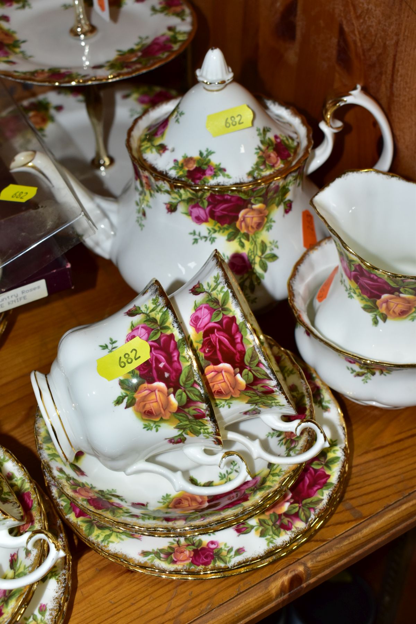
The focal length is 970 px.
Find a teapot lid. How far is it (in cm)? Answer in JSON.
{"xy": [219, 134], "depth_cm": 54.8}
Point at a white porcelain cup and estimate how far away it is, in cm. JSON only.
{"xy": [132, 394], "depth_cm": 47.7}
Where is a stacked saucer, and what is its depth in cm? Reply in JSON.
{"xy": [180, 426], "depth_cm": 48.3}
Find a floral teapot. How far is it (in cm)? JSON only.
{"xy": [217, 185], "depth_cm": 54.1}
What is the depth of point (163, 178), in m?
0.548
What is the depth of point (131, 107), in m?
0.761
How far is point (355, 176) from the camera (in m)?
0.541
